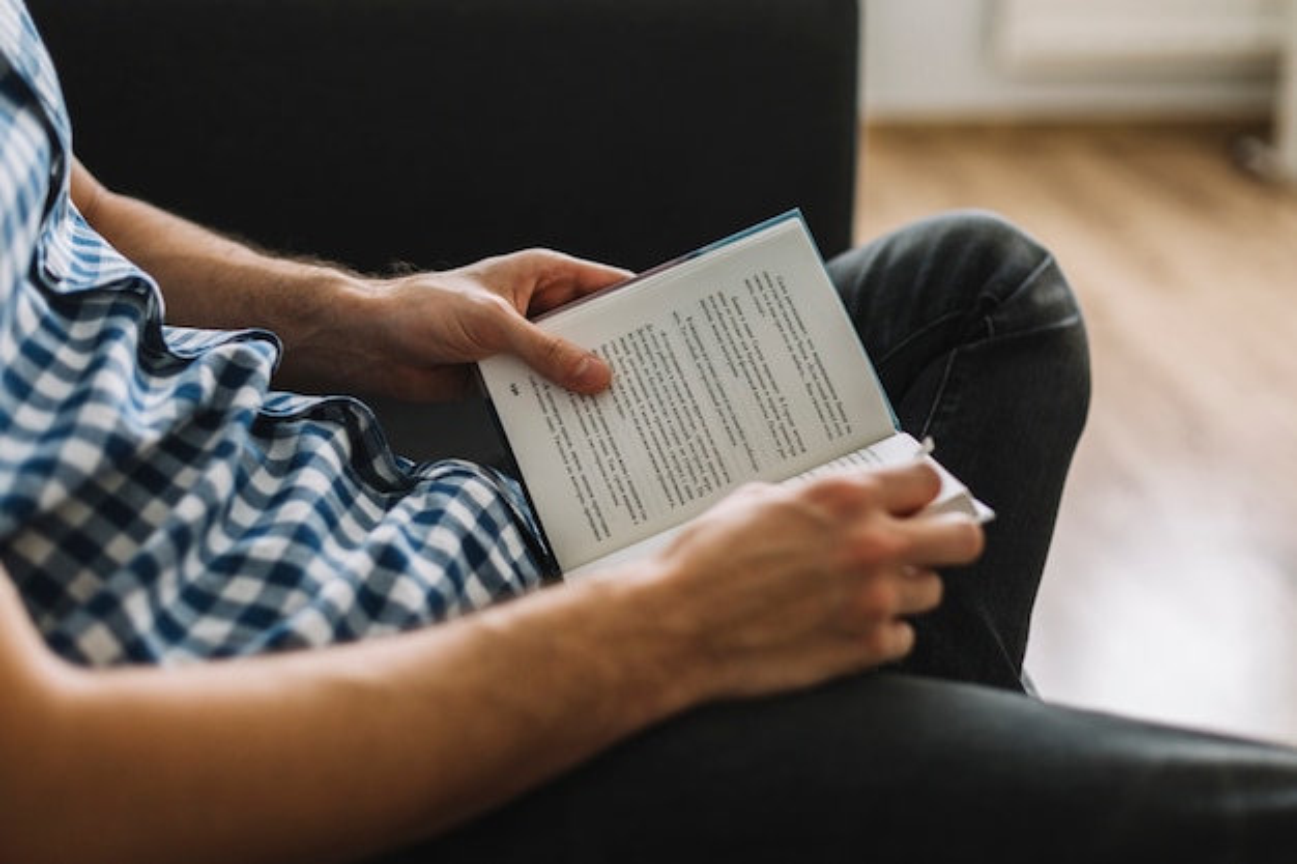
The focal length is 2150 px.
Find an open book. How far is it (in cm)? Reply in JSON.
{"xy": [699, 398], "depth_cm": 113.1}
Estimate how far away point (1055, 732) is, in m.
0.952
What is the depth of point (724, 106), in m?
1.537
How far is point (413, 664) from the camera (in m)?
0.936
